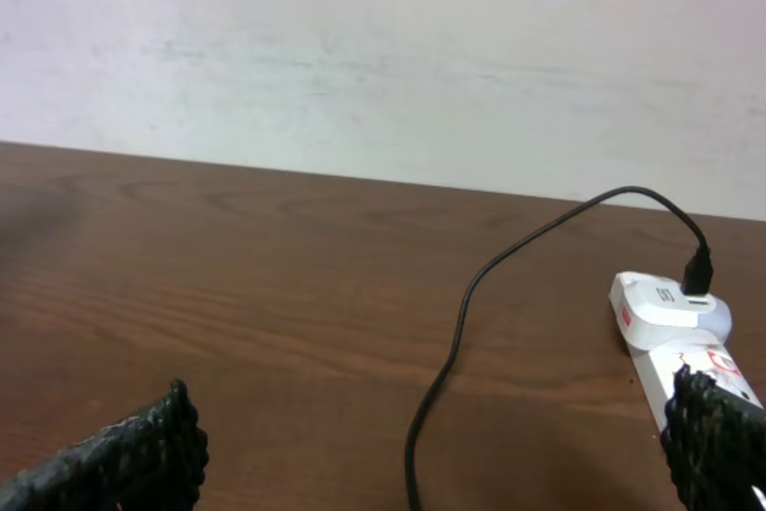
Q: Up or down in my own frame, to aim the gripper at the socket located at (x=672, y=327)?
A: down
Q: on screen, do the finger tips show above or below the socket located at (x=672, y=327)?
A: below
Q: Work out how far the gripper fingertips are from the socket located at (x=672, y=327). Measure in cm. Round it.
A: approximately 28 centimeters
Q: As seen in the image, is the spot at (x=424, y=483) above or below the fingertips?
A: below
